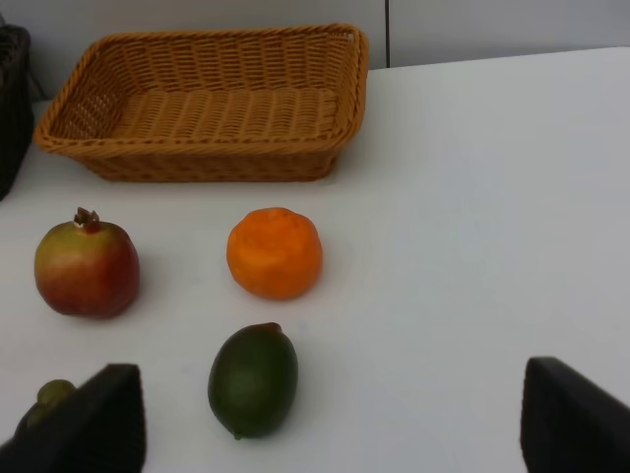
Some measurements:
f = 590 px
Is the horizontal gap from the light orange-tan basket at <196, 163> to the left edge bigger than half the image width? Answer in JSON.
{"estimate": "no"}
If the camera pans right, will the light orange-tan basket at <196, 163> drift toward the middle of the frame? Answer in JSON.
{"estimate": "no"}
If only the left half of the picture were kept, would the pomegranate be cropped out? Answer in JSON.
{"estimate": "no"}
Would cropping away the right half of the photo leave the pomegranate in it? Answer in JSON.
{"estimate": "yes"}
